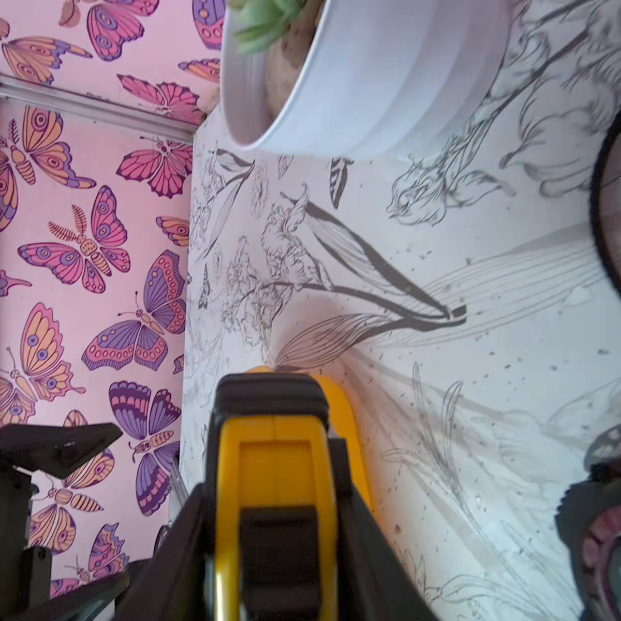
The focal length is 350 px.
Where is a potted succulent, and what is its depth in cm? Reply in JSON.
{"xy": [352, 78], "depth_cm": 13.9}
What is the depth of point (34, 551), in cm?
22.8
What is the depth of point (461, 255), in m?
0.20
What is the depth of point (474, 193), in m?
0.19
